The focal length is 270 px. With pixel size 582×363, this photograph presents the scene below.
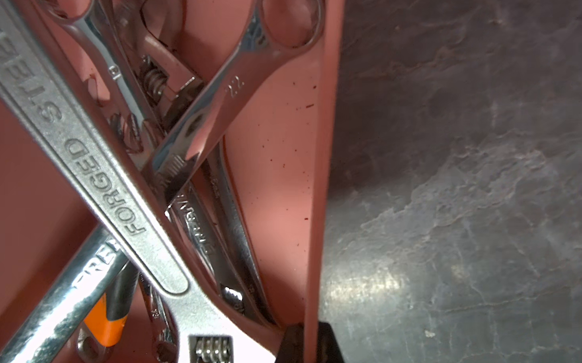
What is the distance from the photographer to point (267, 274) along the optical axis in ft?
0.526

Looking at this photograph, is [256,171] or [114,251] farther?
[256,171]

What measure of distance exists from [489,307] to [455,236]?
0.149ft

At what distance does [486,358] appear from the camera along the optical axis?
15.0cm

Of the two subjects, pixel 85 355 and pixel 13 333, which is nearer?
pixel 13 333

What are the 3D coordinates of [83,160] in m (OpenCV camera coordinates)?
(-0.070, -0.006, 0.095)

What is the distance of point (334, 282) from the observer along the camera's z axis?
157 mm

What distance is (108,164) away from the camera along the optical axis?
97mm

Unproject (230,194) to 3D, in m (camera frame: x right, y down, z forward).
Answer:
(-0.034, 0.007, 0.153)

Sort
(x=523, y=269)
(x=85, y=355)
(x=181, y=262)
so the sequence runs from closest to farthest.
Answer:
(x=181, y=262) < (x=523, y=269) < (x=85, y=355)

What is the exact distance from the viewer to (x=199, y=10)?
0.463 ft

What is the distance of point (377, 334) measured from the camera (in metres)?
0.159

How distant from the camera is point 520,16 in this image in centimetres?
12.2

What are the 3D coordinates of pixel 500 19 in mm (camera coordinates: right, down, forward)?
(100, -72, 124)

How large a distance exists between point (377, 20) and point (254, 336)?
0.158 m

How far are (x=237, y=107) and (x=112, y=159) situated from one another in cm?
5.4

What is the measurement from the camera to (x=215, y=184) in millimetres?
151

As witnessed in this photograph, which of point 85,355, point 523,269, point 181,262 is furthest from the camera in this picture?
point 85,355

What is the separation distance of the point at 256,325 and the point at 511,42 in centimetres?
17.9

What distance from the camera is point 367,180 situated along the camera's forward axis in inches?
5.76

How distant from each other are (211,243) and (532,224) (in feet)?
0.555

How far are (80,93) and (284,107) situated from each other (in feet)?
0.276

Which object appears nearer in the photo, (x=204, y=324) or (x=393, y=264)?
(x=204, y=324)
